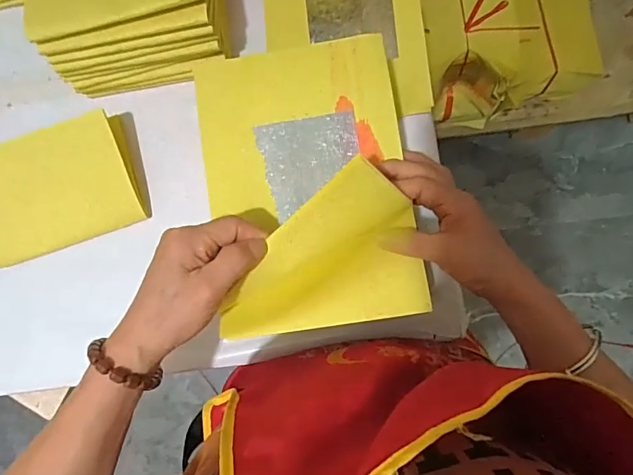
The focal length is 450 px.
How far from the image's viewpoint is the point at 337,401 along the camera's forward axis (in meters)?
0.25

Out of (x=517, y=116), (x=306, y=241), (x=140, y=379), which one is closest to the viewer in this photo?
(x=140, y=379)

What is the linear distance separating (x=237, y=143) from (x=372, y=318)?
17.6 cm

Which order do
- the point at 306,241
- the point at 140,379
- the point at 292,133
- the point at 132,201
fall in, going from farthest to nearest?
the point at 132,201 > the point at 292,133 > the point at 306,241 > the point at 140,379

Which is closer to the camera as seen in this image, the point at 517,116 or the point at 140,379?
the point at 140,379

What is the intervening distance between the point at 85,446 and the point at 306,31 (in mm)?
418

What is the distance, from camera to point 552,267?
1.30 m

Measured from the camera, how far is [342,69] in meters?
0.37

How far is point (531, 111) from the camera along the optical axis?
1.25 m

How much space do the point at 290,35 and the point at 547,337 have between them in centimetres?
37.5

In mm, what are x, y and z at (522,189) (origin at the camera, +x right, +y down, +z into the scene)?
(606, -142, 1335)

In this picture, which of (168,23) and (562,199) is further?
(562,199)

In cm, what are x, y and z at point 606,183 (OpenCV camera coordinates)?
(85.8, -16.1, 134.6)

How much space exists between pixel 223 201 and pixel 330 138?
100mm

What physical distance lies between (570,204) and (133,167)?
4.086 ft

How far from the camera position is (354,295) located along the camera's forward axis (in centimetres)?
34.1

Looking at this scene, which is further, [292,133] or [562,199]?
[562,199]

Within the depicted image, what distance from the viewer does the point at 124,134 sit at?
1.543ft

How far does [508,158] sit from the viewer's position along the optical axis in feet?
4.36

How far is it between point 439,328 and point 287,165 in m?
0.21

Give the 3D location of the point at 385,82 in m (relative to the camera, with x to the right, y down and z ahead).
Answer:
(0.055, -0.125, 0.362)

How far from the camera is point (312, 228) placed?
306mm

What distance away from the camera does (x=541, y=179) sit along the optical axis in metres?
1.31
